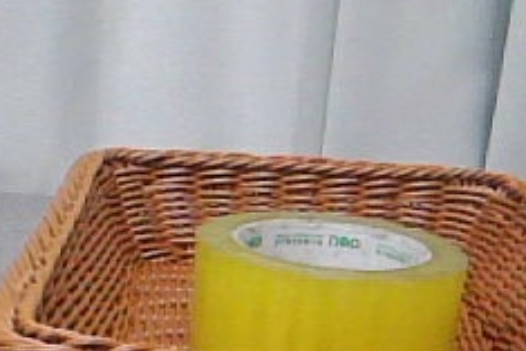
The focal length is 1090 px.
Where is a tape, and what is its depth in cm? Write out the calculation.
Position in the image: (332, 289)
Endpoints: (195, 279), (461, 302)
Size in pixels = √((461 − 195)² + (302 − 279)²) = 267 px
True size ≈ 10.3 cm
Distance from the camera = focal length × true size ÷ size in pixels = 1090 × 10.3 ÷ 267 = 42.0 cm
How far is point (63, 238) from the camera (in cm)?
41.9
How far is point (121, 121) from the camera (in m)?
0.77
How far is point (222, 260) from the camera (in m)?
0.42
